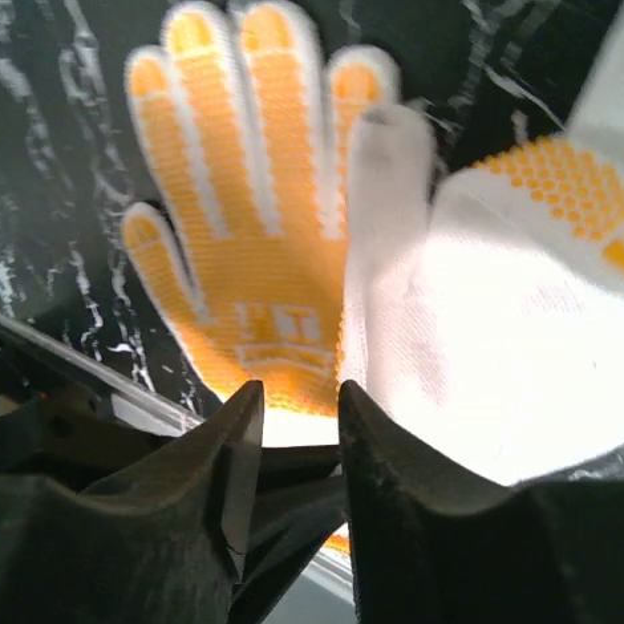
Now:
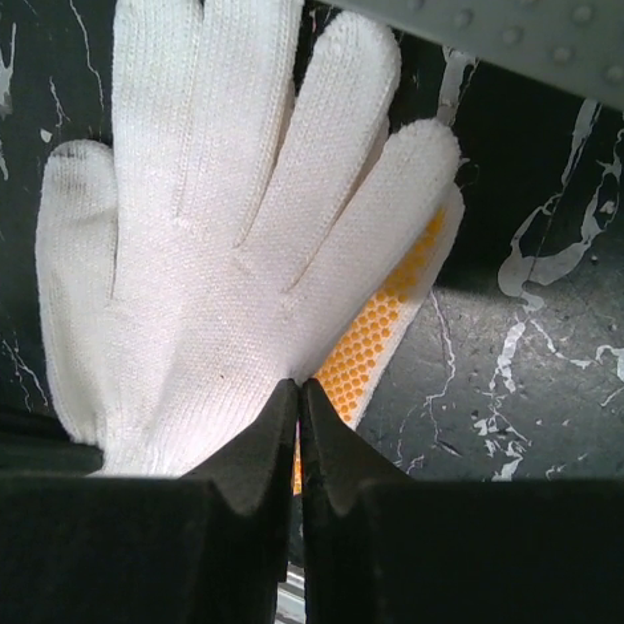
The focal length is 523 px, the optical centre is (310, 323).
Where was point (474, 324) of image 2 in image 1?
out of view
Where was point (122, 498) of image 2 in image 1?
on the gripper
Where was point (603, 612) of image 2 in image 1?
on the gripper
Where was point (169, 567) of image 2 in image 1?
on the gripper
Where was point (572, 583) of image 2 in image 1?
on the gripper
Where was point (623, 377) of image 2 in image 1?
out of view
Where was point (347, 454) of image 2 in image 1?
on the gripper
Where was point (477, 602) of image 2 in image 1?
on the gripper
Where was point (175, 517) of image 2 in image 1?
on the gripper
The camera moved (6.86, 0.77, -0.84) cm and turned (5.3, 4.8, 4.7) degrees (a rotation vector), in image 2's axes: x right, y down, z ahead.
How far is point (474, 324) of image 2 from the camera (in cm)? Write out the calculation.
In image 1: out of view, so can't triangulate
Depth ≈ 16.9 cm
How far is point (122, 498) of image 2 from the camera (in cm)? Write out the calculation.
In image 1: it moves with the camera, so can't triangulate
Depth ≈ 3.2 cm
